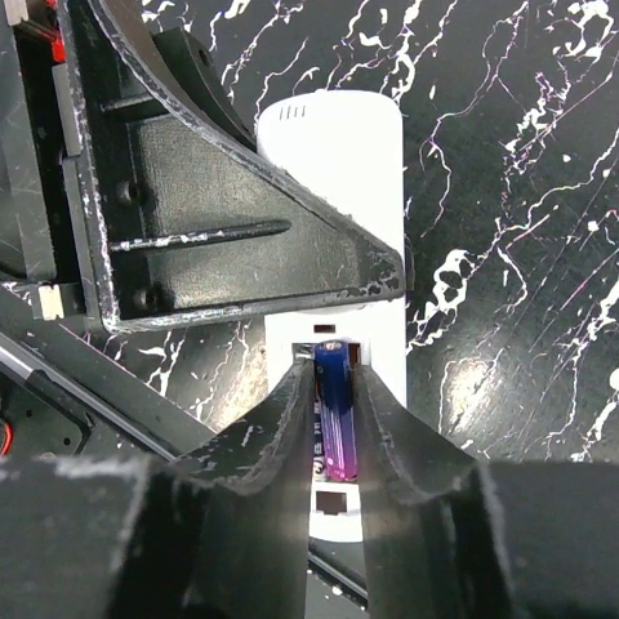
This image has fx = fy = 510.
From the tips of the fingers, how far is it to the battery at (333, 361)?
0.6 centimeters
